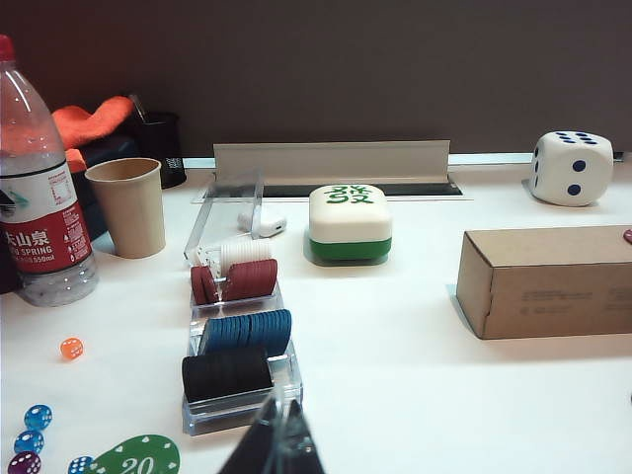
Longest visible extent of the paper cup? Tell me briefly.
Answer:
Taking its longest dimension, the paper cup measures about 0.109m.
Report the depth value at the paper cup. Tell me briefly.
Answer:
The distance from the camera to the paper cup is 0.463m.
